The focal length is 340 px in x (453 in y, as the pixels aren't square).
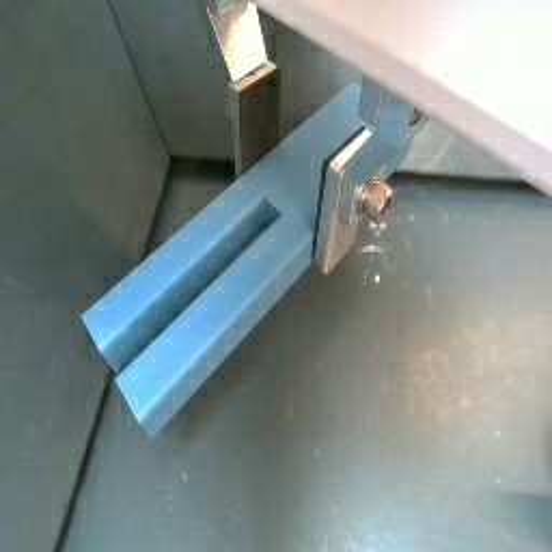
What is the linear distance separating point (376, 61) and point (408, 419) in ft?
0.421

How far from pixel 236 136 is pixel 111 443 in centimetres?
11.9

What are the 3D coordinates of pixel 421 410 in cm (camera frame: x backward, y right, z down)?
(-15.9, 7.2, 4.7)

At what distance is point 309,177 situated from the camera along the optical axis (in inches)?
6.05

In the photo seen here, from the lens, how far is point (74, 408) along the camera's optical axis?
146 millimetres

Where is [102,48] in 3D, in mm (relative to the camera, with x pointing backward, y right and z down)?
(-199, -99, -102)

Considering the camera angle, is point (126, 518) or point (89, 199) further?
point (89, 199)

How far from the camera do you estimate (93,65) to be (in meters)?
0.191

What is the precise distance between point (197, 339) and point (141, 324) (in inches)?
0.92

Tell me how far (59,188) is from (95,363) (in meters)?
0.065

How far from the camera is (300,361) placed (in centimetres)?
17.1

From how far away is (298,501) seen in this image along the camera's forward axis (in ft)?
0.470

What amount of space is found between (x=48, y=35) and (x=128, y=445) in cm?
16.2

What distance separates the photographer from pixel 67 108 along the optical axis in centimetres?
17.3

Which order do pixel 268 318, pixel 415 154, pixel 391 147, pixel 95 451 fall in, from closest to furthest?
pixel 391 147, pixel 95 451, pixel 268 318, pixel 415 154

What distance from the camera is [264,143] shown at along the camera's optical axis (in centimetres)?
16.0

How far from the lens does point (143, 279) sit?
0.424 ft

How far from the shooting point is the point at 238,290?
128 millimetres

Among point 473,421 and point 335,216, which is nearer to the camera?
point 335,216

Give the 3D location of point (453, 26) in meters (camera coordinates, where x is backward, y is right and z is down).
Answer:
(-0.063, 0.035, -0.036)

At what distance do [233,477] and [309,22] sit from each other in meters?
0.133

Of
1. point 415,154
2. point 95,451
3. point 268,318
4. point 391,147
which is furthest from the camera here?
point 415,154
